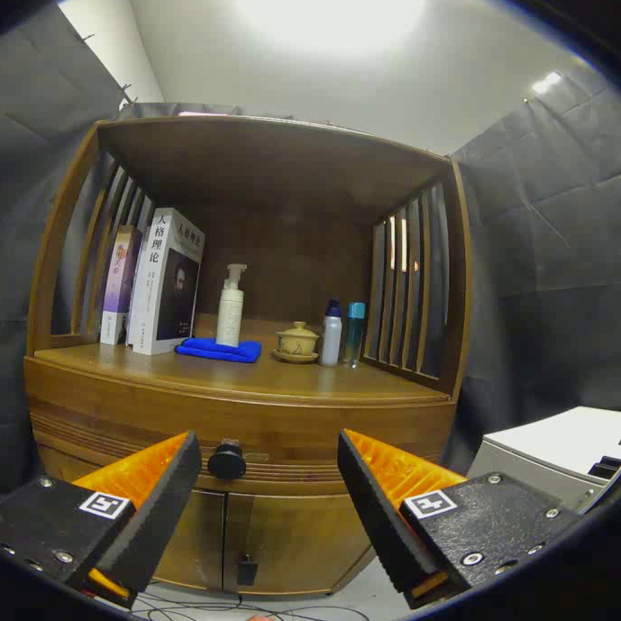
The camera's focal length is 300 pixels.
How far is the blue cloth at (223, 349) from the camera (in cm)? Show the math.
Physical size ~ 14.2 cm
Edges: (177, 347), (259, 352)
Size in pixels = sqrt((259 - 177)**2 + (352 - 347)**2) = 82 px
Depth = focal length * physical size / size in pixels = 300 * 14.2 / 82 = 52.0 cm
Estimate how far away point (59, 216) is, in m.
0.290
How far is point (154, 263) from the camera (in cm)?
43.3
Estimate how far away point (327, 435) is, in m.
0.280
